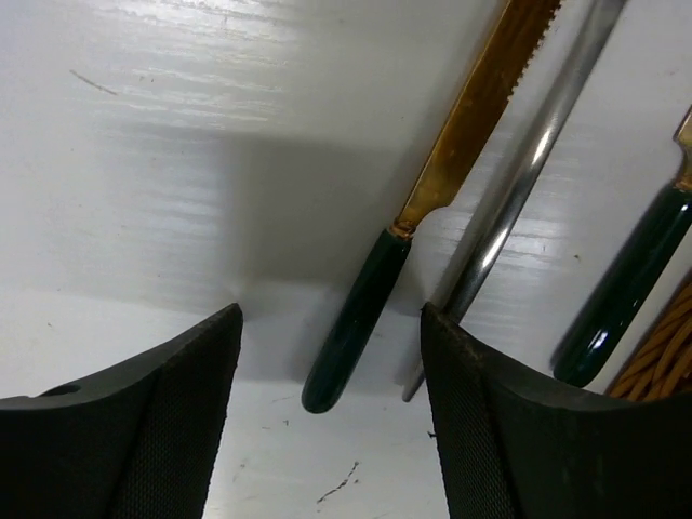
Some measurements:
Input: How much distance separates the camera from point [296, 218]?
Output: It's 13 centimetres away.
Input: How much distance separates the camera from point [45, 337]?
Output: It's 15 centimetres away.
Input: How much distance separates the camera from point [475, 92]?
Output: It's 11 centimetres away.
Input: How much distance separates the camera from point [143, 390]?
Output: It's 8 centimetres away.
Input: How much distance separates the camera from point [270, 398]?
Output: It's 17 centimetres away.
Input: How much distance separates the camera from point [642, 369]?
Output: It's 16 centimetres away.
